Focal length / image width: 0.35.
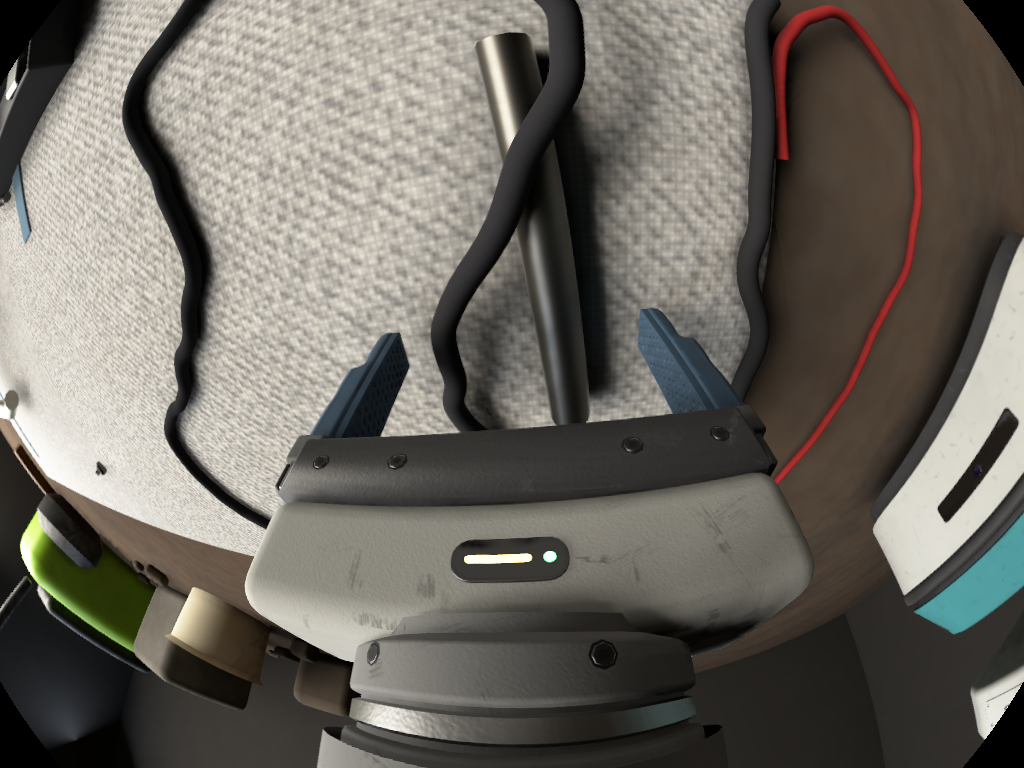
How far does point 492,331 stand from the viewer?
0.583ft

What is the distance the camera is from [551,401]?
18.1cm

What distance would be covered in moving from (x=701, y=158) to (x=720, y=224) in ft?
0.111

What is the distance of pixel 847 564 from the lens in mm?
526

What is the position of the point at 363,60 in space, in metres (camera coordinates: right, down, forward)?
(-0.064, -0.138, 0.098)

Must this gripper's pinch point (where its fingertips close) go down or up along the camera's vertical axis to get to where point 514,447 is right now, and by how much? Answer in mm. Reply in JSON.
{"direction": "down", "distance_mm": 35}

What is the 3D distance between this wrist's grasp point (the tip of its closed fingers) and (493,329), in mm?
20

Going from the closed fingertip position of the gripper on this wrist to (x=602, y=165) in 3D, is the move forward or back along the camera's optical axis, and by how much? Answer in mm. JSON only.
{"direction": "back", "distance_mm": 33}

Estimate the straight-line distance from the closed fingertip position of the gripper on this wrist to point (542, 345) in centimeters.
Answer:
1.1

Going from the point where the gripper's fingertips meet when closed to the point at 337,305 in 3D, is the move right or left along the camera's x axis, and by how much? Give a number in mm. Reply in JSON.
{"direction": "left", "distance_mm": 95}

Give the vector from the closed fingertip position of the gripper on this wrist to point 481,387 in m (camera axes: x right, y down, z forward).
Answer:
(-0.021, 0.023, 0.035)

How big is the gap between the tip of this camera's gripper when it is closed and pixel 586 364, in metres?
0.046

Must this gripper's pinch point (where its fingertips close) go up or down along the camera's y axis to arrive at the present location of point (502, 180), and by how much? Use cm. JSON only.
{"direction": "up", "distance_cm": 4.8}

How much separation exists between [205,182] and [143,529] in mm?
924

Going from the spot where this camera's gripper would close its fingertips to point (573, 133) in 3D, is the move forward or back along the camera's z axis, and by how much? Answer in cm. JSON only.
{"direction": "back", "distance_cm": 4.1}

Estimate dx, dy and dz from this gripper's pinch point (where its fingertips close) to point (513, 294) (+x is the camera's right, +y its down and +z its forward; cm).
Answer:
(-0.3, -2.1, 0.3)

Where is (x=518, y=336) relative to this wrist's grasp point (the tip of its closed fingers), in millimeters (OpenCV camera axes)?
(0, -2, 17)

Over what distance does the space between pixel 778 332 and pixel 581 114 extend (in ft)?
0.591

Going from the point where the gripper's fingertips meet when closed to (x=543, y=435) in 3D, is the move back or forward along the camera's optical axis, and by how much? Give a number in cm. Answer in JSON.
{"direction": "back", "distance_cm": 8.6}

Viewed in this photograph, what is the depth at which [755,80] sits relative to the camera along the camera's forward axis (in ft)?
0.290
